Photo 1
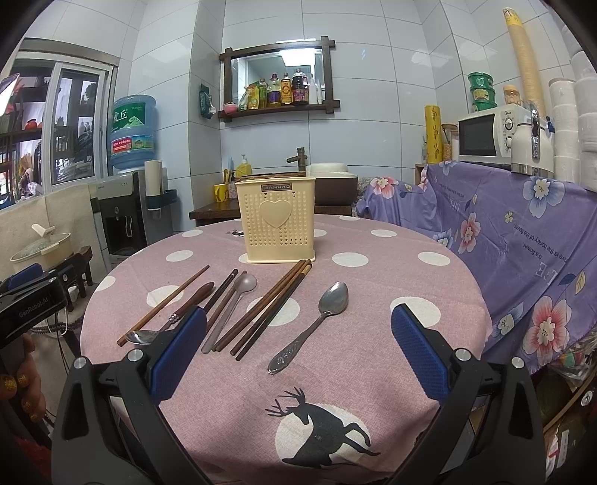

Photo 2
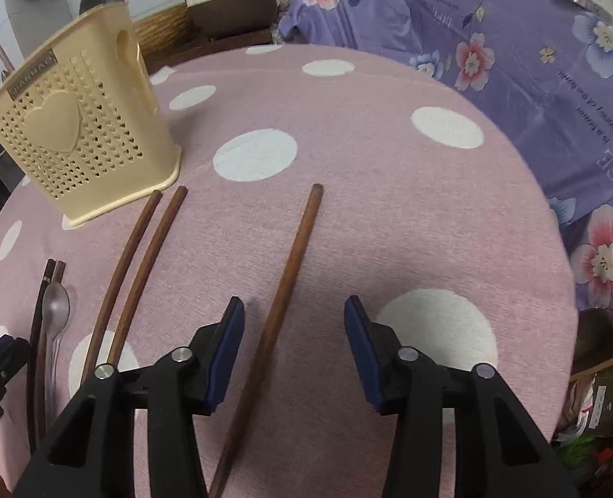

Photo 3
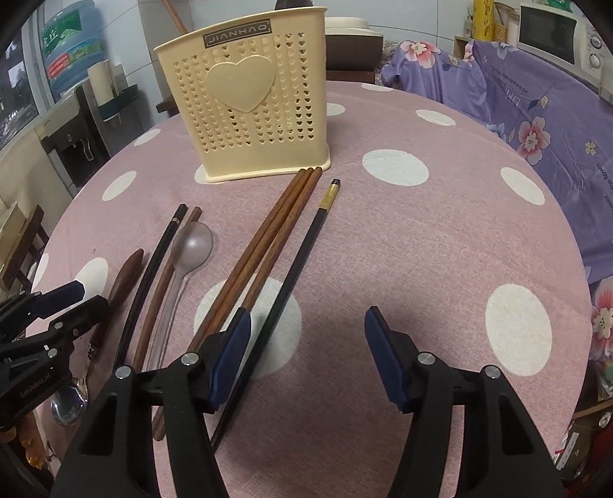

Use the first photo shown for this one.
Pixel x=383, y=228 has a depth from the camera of 24.5 in.
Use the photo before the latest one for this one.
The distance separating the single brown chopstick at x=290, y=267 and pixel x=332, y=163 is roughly 3.5 in.
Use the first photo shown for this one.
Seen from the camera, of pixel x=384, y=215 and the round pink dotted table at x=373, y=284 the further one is pixel x=384, y=215.
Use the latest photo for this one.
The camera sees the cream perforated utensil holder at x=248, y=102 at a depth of 6.6 in.
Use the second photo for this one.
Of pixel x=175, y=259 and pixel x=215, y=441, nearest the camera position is pixel x=215, y=441.
